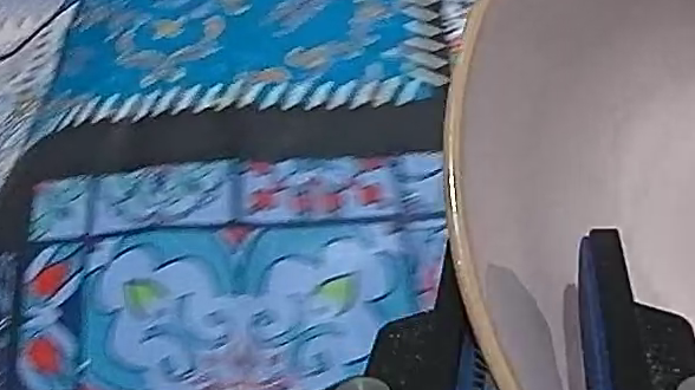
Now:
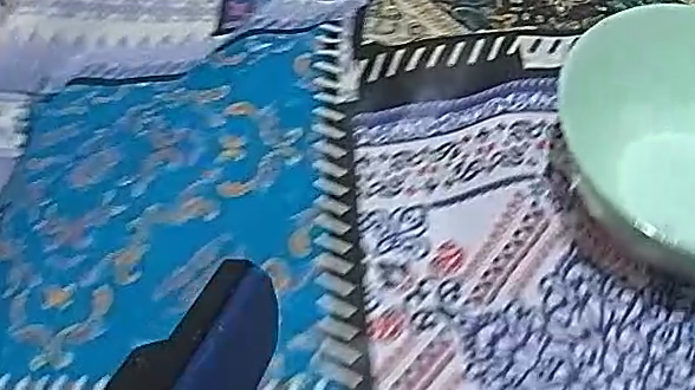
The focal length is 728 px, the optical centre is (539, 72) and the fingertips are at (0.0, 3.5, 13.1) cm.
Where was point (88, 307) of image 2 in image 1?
[199, 33]
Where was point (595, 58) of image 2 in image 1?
out of view
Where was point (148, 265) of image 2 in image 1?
[255, 0]
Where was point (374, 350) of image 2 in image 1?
[455, 59]
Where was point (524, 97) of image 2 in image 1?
out of view
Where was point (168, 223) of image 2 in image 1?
out of view
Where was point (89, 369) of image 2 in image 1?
[203, 79]
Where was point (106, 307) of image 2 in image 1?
[218, 32]
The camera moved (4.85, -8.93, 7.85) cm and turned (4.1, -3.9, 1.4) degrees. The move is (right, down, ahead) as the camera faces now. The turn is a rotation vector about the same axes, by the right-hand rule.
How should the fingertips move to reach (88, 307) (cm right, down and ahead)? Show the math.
Match in image 1: (199, 33)
Lens distortion: too large to triangulate
Depth ≈ 24.9 cm
Right of the camera ≈ -18.8 cm
Down from the camera ≈ 9.8 cm
From the fingertips = (right, down, depth) - fingertips = (-18.8, 9.8, 24.9) - (0.0, 3.5, 13.1) = (-18.8, 6.3, 11.8) cm
If I closed now, would that point be between the fingertips? no
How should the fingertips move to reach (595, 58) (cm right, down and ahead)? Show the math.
Match in image 1: out of view, so can't triangulate
Depth ≈ 31.8 cm
Right of the camera = (x - centre x) * depth / focal length = (595 - 539) * 31.8 / 728 = 2.4 cm
Down from the camera = (y - centre y) * depth / focal length = (58 - 72) * 31.8 / 728 = -0.6 cm
From the fingertips = (right, down, depth) - fingertips = (2.4, -0.6, 31.8) - (0.0, 3.5, 13.1) = (2.4, -4.1, 18.7) cm
If I closed now, would that point be between the fingertips? no
